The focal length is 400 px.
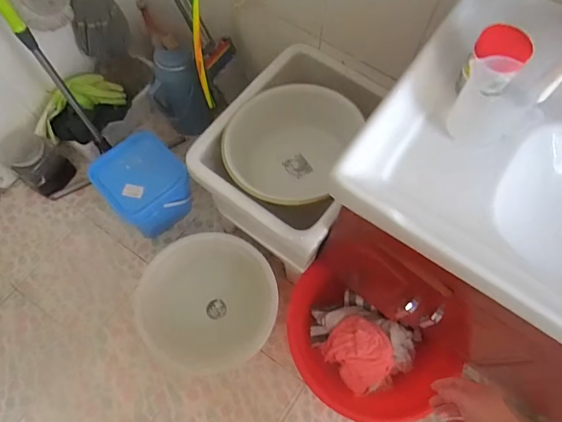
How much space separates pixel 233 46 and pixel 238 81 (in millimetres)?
110

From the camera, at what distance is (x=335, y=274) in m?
1.256

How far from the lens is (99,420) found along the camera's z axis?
1.169 meters

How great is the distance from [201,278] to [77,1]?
90.5cm

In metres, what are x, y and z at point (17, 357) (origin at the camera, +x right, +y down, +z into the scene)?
(-0.810, 0.451, 1.241)

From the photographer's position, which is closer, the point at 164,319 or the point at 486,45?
the point at 486,45

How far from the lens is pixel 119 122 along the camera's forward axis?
1458mm

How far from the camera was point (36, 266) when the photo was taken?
134.0cm

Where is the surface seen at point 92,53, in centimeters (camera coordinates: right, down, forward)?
(-62.8, -52.5, 134.6)

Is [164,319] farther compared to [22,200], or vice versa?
[22,200]

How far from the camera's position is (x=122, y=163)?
3.986ft

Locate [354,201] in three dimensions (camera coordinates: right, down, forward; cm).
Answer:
(10.9, -1.4, 59.6)

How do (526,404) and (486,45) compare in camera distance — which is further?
(526,404)

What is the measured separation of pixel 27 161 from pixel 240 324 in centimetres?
86.1

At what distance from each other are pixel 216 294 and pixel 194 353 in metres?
0.191

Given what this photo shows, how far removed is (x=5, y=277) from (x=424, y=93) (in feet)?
4.534

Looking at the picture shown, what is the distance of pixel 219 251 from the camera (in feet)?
4.017

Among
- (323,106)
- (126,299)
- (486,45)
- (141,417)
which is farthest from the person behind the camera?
(126,299)

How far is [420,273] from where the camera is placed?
710 mm

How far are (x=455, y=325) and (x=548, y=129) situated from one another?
2.106 feet

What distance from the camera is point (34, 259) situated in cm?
134.8

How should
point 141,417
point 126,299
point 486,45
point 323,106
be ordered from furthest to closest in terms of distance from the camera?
point 126,299 → point 141,417 → point 323,106 → point 486,45

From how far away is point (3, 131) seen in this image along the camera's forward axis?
1329 mm
